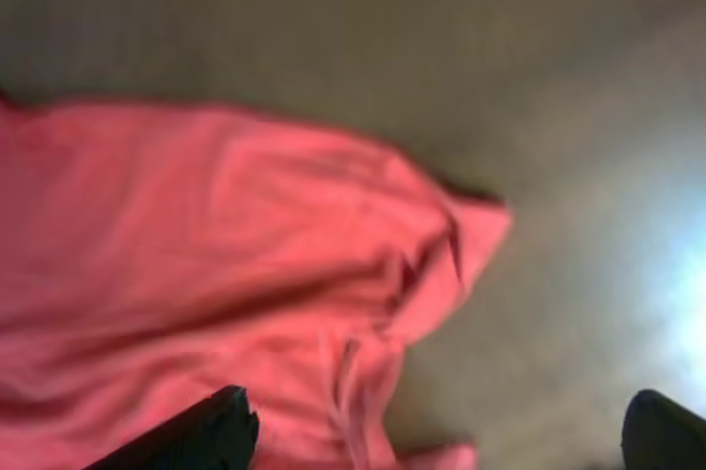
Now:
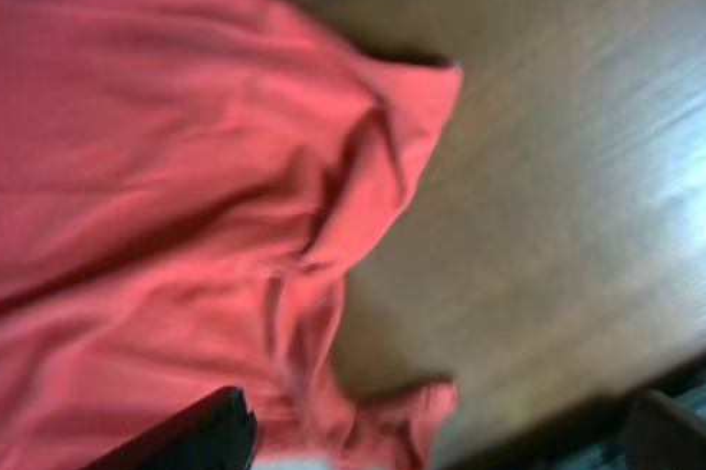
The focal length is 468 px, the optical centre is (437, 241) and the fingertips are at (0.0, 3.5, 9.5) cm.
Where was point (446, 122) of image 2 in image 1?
[498, 245]
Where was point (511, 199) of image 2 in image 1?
[540, 305]
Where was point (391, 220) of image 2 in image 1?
[450, 311]
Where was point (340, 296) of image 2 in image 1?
[397, 366]
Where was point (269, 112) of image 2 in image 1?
[376, 224]
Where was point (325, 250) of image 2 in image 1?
[397, 325]
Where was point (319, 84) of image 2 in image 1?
[413, 208]
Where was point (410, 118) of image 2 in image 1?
[472, 238]
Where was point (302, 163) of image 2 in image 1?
[389, 258]
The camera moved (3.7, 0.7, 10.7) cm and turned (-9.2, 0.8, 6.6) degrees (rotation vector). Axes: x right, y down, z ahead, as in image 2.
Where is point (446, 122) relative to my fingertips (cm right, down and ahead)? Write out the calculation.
Match in image 1: (498, 245)
Lens distortion: small
Without the rotation = (498, 245) rotated by (9.2, -0.8, -6.6) degrees = (488, 163)
Shift in x = 488 − 446 = 42 px
Pixels from centre = 488 − 437 = 51 px
Depth = (focal length × move right − pixels from centre × move ahead) ÷ shift = (468 × 3.7 − 51 × 10.7) ÷ 42 = (1731.6 − 545.7) ÷ 42 = 1185.9 ÷ 42 = 28.2 cm
Right of the camera = (x − centre x) × depth ÷ focal length = (446 − 437) × 28.2 ÷ 468 = 0.5 cm
Down from the camera = (y − centre y) × depth ÷ focal length = (122 − 241) × 28.2 ÷ 468 = -7.2 cm
Offset = (right, down, depth) − fingertips = (0.5, -7.2, 28.2) − (0.0, 3.5, 9.5) = (0.5, -10.7, 18.7) cm
Is that point where the fingertips would close? no
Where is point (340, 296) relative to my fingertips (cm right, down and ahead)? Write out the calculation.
Match in image 1: (397, 366)
Lens distortion: small
Without the rotation = (397, 366) rotated by (9.2, -0.8, -6.6) degrees = (402, 292)
Shift in x = 402 − 340 = 62 px
Pixels from centre = 402 − 437 = -35 px
Depth = (focal length × move right − pixels from centre × move ahead) ÷ shift = (468 × 3.7 − (-35) × 10.7) ÷ 62 = (1731.6 − (-374.5)) ÷ 62 = 2106.1 ÷ 62 = 34.0 cm
Right of the camera = (x − centre x) × depth ÷ focal length = (340 − 437) × 34.0 ÷ 468 = -7.0 cm
Down from the camera = (y − centre y) × depth ÷ focal length = (296 − 241) × 34.0 ÷ 468 = 4.0 cm
Offset = (right, down, depth) − fingertips = (-7.0, 4.0, 34.0) − (0.0, 3.5, 9.5) = (-7.0, 0.5, 24.5) cm
Is that point where the fingertips would close? no
